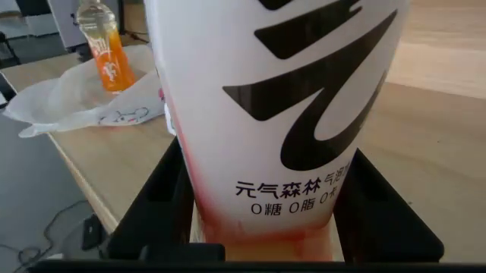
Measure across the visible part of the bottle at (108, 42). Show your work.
Real size ≈ 5.6 cm
Endpoints: (91, 49), (119, 39)
Apparent size = √((119 - 91)² + (49 - 39)²) = 30 px
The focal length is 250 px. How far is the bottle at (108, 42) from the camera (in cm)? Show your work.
Depth = focal length · real size / apparent size = 250 · 5.6 / 30 = 46.7 cm
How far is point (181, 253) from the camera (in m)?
0.061
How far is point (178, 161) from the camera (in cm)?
9.5
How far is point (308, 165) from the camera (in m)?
0.068
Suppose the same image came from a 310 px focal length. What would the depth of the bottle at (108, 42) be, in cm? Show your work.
Depth = focal length · real size / apparent size = 310 · 5.6 / 30 = 57.9 cm
